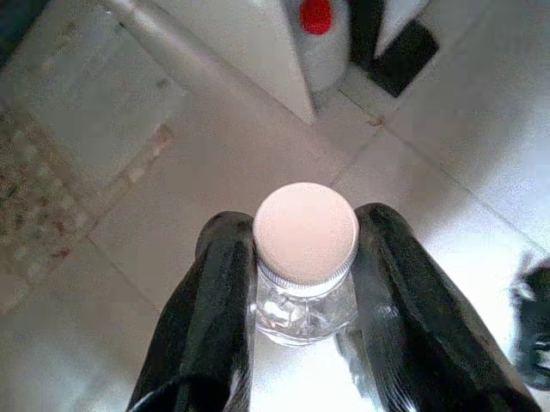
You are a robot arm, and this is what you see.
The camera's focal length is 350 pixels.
1. Say the depth of point [101, 205]. Round it.
Seen from the camera, point [101, 205] lies at a depth of 0.78 metres.
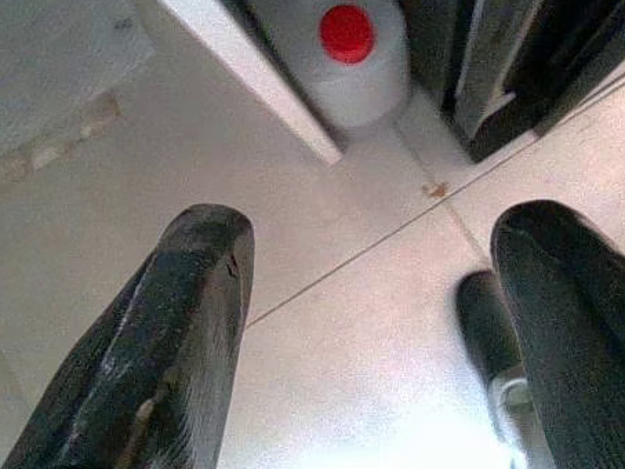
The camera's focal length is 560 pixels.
2. Say the depth of point [353, 203]. Round it.
Seen from the camera, point [353, 203] lies at a depth of 0.64 metres.
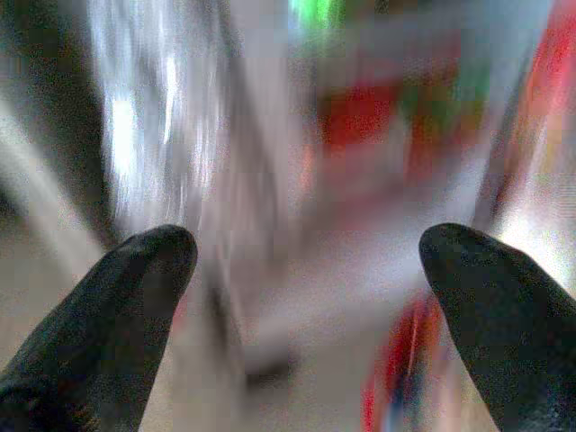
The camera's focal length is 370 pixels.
3. Say the depth of point [173, 275]. Round it.
Seen from the camera, point [173, 275] lies at a depth of 0.09 metres.
